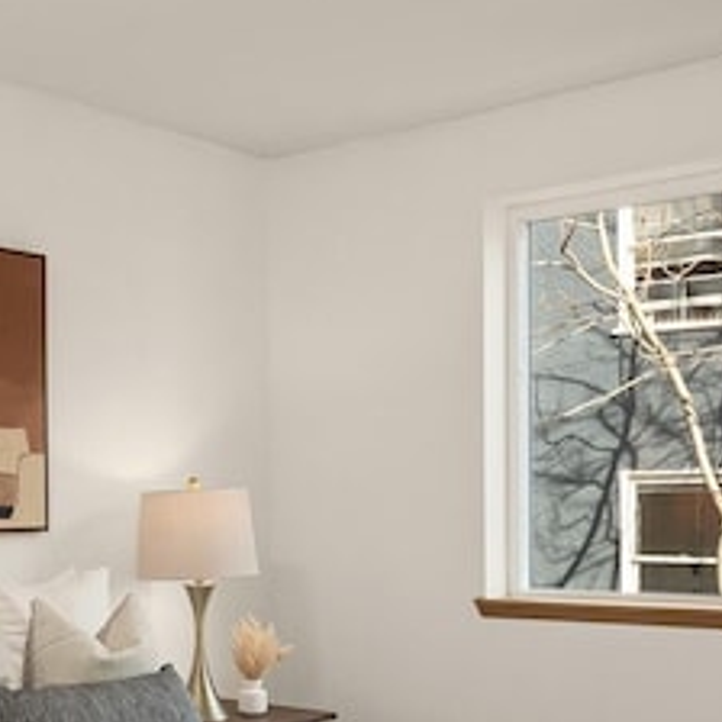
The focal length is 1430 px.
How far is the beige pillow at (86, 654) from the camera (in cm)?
326.6
